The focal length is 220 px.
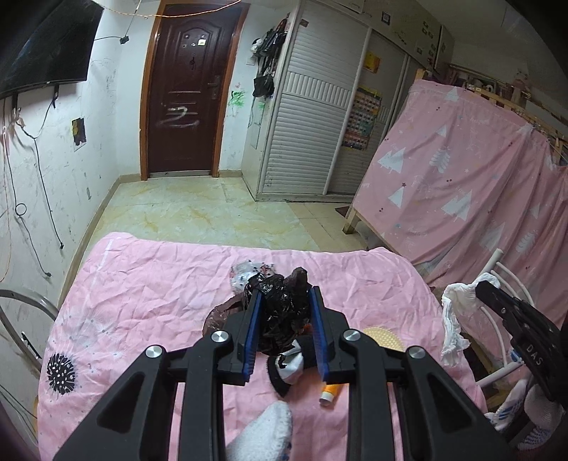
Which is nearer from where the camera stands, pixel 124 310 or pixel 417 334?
pixel 124 310

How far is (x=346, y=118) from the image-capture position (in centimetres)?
177.6

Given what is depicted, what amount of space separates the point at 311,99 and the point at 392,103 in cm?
104.5

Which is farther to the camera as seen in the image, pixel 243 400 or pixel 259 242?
pixel 259 242

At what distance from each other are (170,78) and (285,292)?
2382 mm

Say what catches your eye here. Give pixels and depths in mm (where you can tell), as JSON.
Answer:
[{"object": "pink curtained bunk", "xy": [462, 184], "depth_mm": 995}, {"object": "small orange-white tube", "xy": [330, 390], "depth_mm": 174}, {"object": "pink table cover", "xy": [149, 284], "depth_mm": 238}, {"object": "crumpled black plastic bag", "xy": [280, 312], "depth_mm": 116}, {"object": "black-and-white sock", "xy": [289, 365], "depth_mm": 178}, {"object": "printed plastic wrapper", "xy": [245, 275]}]

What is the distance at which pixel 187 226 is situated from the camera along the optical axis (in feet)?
5.029

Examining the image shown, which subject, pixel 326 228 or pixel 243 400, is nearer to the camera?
pixel 243 400

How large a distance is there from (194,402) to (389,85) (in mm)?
2634

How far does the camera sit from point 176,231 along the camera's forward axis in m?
1.464

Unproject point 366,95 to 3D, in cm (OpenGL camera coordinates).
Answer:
(80.6, 145.6, -171.1)

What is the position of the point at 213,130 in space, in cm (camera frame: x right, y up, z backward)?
(-75.5, 117.4, -199.5)

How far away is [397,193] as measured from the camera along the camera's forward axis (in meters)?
1.375

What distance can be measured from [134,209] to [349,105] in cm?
215.5

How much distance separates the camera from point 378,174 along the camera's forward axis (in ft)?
4.956

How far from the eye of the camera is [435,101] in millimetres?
1043

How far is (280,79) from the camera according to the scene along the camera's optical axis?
1.360 m

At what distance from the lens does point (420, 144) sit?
1.204m
